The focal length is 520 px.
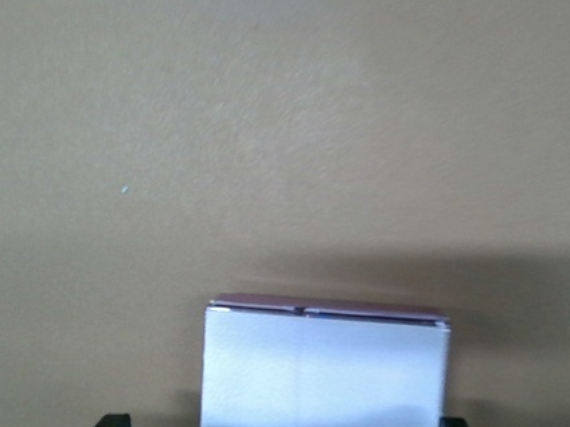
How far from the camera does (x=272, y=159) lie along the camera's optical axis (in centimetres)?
17.1

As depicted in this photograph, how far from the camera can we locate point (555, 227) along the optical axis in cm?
15.6

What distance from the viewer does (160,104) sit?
17.7 centimetres

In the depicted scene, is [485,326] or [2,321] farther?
[2,321]

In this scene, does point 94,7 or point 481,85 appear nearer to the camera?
point 481,85

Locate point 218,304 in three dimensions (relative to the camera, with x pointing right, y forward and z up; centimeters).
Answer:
(-2.0, 16.0, -2.8)

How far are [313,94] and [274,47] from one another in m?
0.020

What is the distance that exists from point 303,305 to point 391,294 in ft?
0.098

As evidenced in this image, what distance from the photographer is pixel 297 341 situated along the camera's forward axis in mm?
156

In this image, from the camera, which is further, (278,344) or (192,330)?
(192,330)

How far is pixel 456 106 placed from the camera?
16.0 centimetres

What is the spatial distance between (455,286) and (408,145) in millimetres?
48

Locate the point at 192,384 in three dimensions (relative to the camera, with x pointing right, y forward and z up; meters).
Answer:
(-0.032, 0.179, -0.059)

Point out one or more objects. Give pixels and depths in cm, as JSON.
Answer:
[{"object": "phone", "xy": [323, 426], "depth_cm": 15.5}]

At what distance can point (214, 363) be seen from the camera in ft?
0.523

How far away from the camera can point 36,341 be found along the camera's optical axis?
0.187 m

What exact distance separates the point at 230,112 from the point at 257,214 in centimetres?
3.4

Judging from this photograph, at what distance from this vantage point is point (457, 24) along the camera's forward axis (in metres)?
0.160
